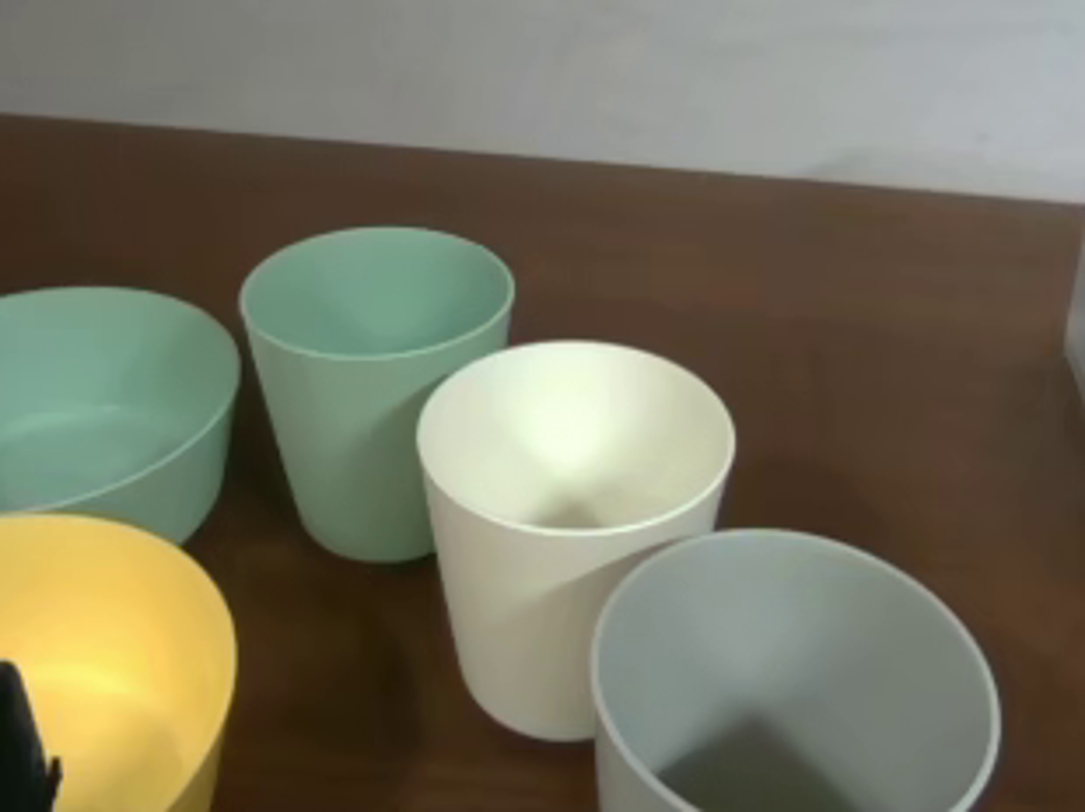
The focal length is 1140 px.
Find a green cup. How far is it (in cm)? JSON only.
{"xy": [372, 302], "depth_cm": 37.1}
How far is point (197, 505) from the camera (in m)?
0.347
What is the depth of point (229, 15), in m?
0.611
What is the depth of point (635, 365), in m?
0.307
